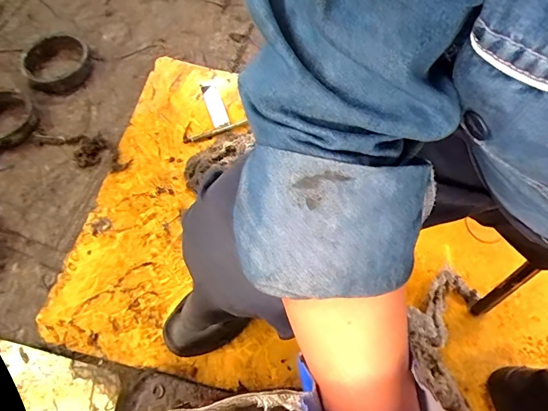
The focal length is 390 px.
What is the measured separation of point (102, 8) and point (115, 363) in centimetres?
72.8

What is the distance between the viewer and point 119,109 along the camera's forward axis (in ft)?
2.683

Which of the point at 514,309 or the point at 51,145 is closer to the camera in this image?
the point at 514,309

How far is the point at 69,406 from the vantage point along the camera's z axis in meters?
0.604

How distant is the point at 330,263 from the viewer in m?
0.191

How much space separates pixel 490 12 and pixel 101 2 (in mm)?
919

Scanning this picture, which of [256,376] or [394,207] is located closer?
[394,207]

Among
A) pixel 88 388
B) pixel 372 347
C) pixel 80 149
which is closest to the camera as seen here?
pixel 372 347

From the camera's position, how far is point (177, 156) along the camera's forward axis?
0.777 m

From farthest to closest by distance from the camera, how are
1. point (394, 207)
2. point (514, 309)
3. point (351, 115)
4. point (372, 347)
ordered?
1. point (514, 309)
2. point (372, 347)
3. point (394, 207)
4. point (351, 115)

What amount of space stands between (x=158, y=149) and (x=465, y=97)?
0.685m

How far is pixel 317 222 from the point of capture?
18.9 cm

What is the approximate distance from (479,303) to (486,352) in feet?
0.268

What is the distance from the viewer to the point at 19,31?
0.924 m

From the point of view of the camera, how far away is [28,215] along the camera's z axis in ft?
2.453

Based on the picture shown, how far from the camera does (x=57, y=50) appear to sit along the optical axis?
0.838 metres

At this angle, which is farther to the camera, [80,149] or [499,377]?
[80,149]

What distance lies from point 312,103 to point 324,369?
5.75 inches

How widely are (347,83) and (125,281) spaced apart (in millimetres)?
628

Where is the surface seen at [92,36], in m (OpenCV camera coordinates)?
(-0.395, -0.370, 0.852)

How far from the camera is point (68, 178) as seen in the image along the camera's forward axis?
77.5cm

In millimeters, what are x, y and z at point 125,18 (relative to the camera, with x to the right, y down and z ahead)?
(-323, -407, 850)

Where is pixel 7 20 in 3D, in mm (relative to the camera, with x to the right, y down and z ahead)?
(-656, -457, 962)
